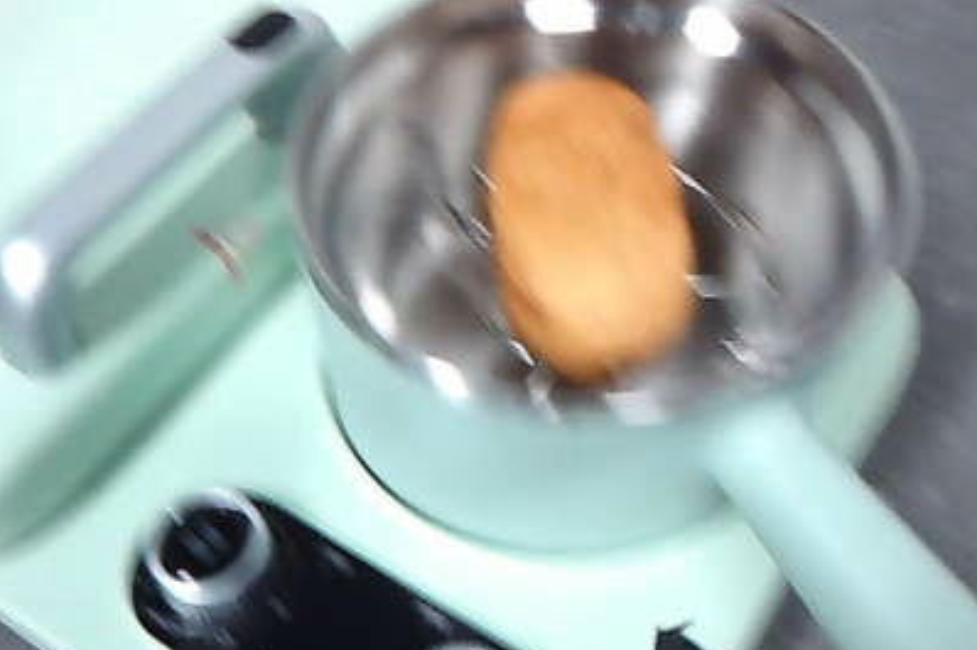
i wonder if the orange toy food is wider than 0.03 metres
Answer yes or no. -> Yes.
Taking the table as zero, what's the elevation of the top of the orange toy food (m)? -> Its top is 0.14 metres up.
